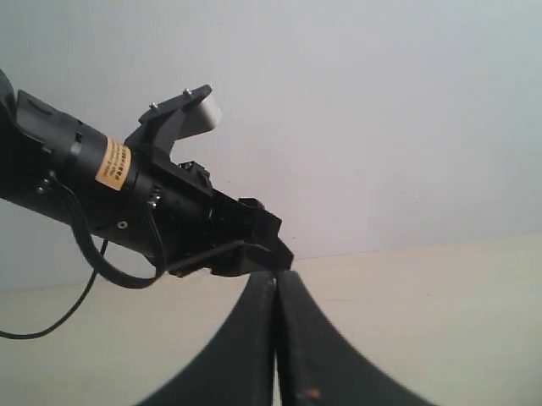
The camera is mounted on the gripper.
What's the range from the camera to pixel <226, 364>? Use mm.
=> 73
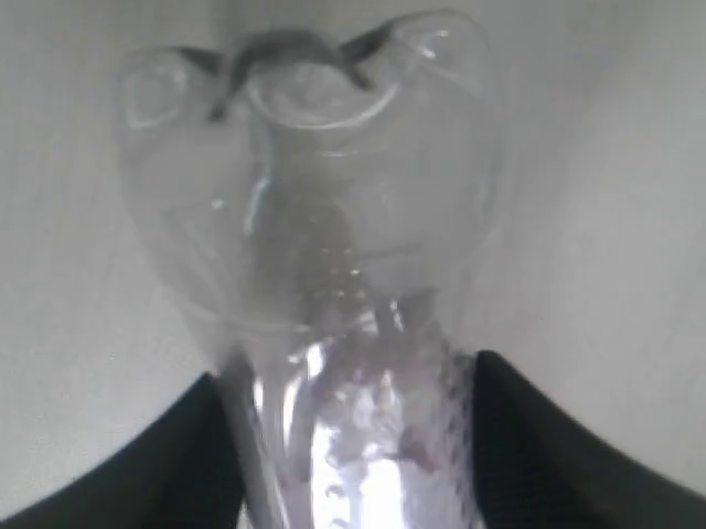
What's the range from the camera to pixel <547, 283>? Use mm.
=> 152
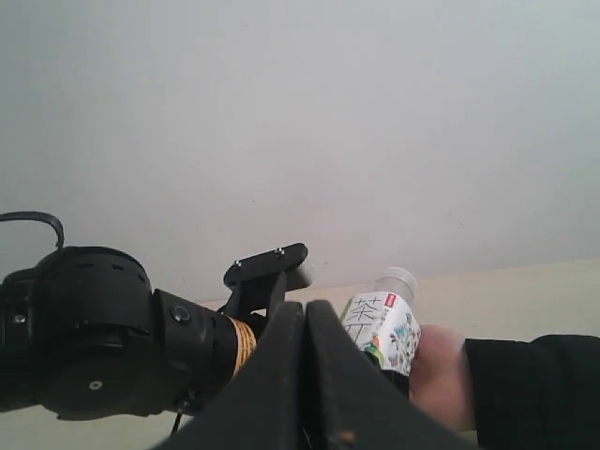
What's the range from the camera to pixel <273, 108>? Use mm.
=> 664
